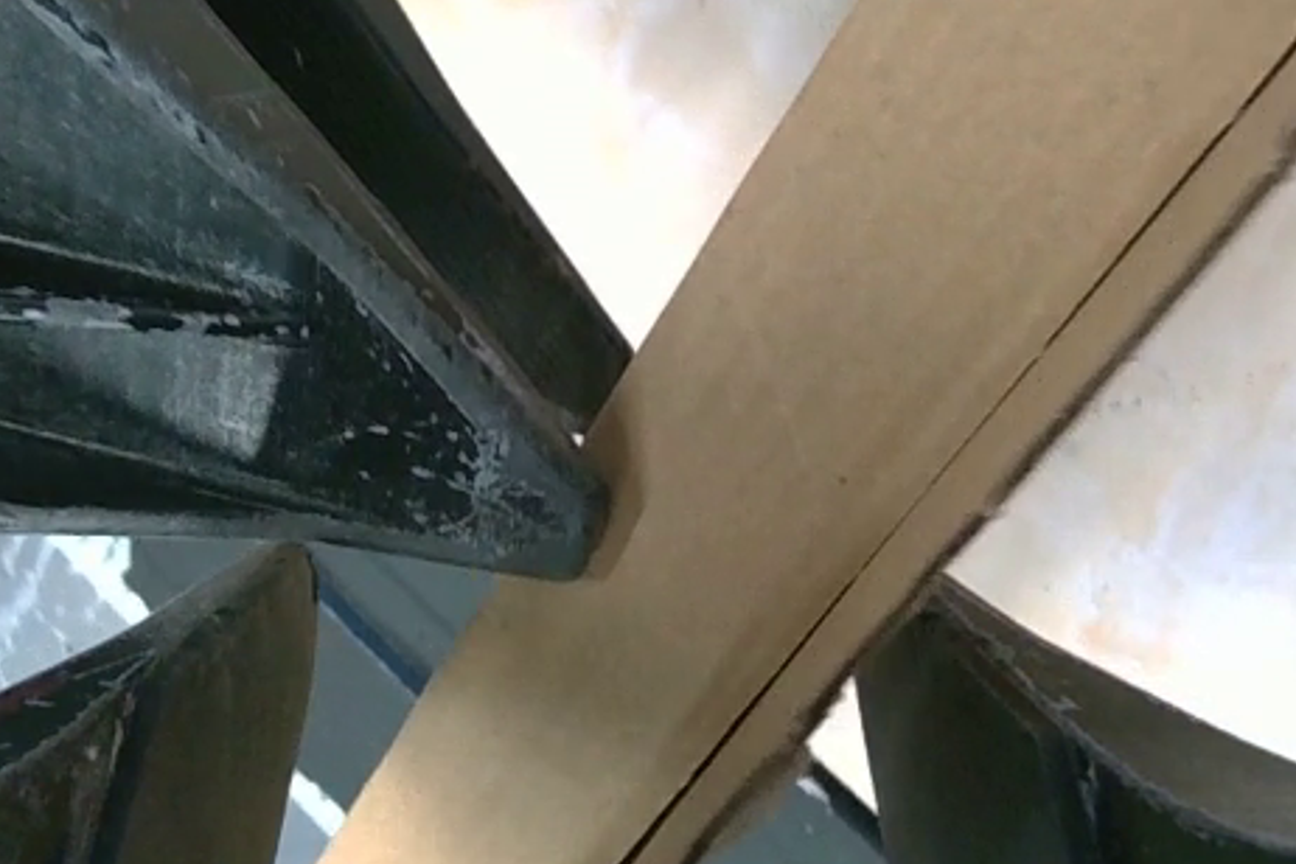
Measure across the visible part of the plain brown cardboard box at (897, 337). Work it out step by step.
Physical size ≈ 3.3 cm
Endpoints: (736, 202), (1032, 451)
Size in pixels = √((1032 − 736)² + (451 − 202)²) = 387 px
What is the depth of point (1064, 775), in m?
0.08
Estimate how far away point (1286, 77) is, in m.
0.09
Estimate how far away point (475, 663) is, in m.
0.13
